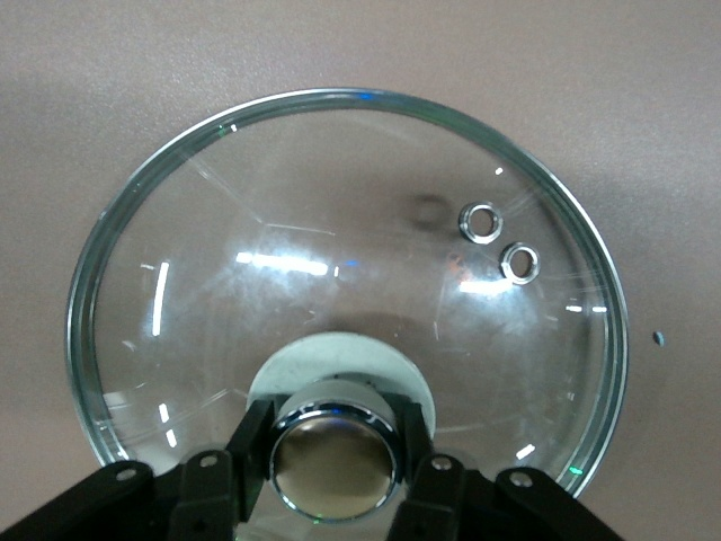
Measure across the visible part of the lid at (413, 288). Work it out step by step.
Physical size ≈ 23.2 cm
Edge pixels: (76, 271), (623, 300)
Apparent size = sqrt((623 - 76)^2 + (300 - 271)^2) = 548 px
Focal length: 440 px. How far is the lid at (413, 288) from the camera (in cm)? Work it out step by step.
Distance from the camera = focal length * physical size / apparent size = 440 * 23.2 / 548 = 18.6 cm
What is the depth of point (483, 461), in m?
0.198
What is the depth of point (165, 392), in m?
0.200
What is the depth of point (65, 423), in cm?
20.2
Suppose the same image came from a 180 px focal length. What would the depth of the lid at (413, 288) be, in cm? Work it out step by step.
Distance from the camera = focal length * physical size / apparent size = 180 * 23.2 / 548 = 7.6 cm
